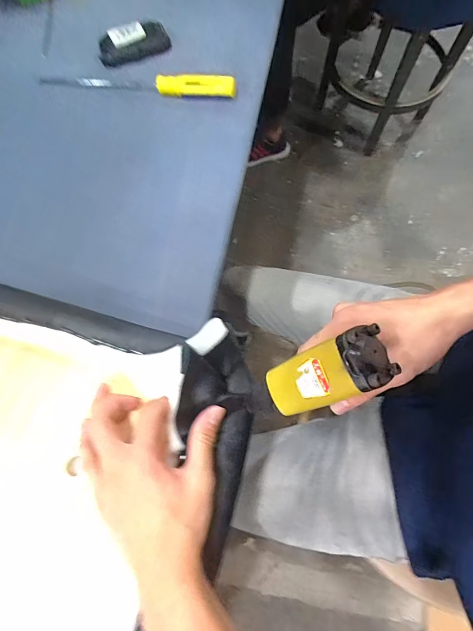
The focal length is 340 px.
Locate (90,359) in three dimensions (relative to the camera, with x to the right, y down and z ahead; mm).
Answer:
(-160, 48, 373)

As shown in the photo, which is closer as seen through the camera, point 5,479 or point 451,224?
point 5,479

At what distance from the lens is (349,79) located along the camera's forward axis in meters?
1.642

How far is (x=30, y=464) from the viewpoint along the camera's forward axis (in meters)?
0.357

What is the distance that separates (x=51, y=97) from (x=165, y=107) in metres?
0.185

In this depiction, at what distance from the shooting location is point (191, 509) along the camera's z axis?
10.51 inches

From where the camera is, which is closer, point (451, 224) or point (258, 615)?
point (258, 615)

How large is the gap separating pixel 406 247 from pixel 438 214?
0.206 m

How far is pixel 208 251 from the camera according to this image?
0.454 meters

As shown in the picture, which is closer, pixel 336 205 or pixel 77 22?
pixel 77 22

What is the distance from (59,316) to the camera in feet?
1.267

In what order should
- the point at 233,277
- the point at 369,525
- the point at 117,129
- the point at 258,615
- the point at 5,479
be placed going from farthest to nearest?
the point at 258,615 → the point at 233,277 → the point at 117,129 → the point at 369,525 → the point at 5,479

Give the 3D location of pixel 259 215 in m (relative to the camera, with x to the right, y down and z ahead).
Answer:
(0.090, -0.393, 1.331)

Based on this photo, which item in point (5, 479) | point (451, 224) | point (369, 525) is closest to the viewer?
point (5, 479)

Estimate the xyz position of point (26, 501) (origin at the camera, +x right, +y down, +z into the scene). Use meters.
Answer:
(-0.213, 0.189, 0.346)

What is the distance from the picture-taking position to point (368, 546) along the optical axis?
417 millimetres

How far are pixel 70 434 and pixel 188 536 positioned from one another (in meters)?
0.182

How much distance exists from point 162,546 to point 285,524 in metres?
0.249

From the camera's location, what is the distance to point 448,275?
1.245 metres

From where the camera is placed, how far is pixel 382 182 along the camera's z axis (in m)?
1.364

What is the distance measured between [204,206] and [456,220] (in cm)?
124.6

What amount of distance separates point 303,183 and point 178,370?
48.70 inches

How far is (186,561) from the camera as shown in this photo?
0.830ft
